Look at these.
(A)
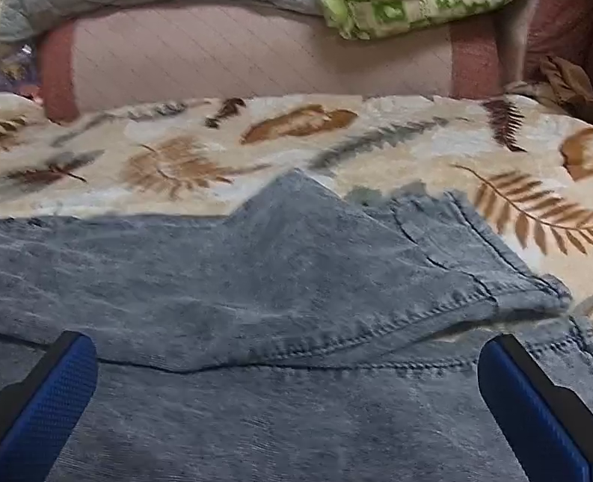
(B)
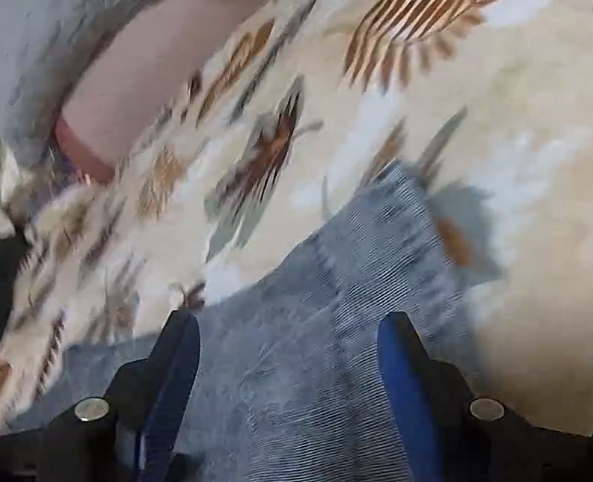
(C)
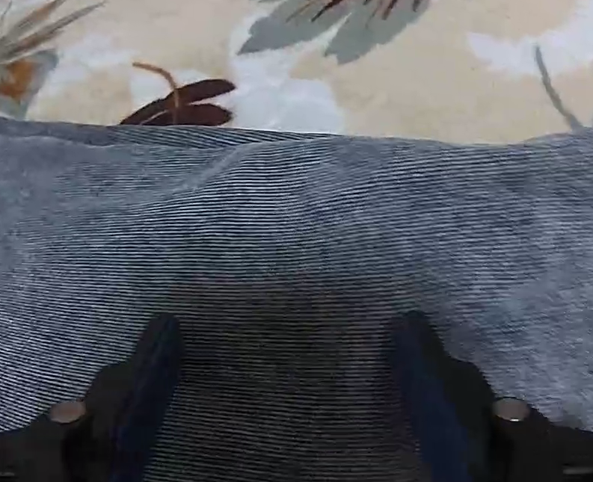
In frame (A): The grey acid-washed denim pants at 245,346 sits 24.6 centimeters from the camera.
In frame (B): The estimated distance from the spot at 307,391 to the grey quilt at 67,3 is 73.6 centimeters.
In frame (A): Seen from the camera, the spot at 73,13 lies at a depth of 64.8 centimeters.
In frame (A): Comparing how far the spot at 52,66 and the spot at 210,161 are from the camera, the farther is the spot at 52,66.
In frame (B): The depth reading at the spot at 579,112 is 17.4 centimeters.
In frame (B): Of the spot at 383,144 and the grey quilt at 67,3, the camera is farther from the grey quilt at 67,3.
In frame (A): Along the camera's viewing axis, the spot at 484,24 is 67.0 centimeters out.
